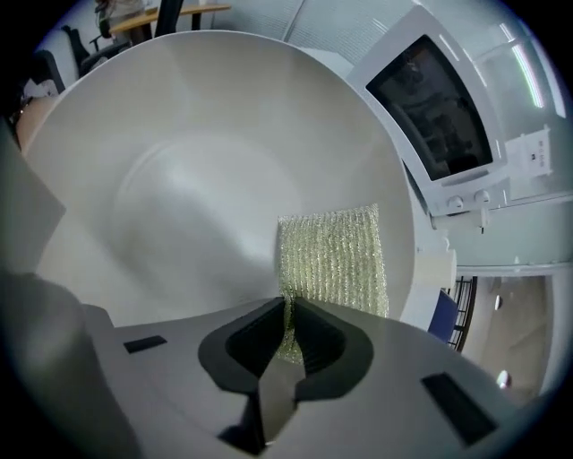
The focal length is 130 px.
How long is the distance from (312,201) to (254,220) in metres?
0.06

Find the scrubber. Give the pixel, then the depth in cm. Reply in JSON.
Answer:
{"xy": [333, 255], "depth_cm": 11.4}

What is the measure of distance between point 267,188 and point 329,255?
8.3 centimetres

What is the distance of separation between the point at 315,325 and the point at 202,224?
0.11 meters

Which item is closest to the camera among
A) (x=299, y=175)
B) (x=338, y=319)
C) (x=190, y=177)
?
(x=338, y=319)

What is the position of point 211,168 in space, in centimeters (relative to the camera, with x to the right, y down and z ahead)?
(-7.0, -5.5, 10.4)

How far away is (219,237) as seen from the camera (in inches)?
4.12

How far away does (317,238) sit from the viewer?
0.12 metres

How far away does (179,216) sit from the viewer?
92 millimetres

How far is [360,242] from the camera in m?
0.11

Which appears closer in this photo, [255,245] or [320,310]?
[320,310]

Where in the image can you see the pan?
(162, 179)

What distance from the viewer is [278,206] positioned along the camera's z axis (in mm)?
126

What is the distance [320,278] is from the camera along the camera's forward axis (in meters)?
0.11

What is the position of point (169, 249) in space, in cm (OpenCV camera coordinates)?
(-9.6, 1.5, 8.7)

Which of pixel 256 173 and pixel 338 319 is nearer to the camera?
pixel 338 319

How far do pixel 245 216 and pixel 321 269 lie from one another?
81mm

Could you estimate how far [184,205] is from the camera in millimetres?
94

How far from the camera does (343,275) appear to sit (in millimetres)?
110
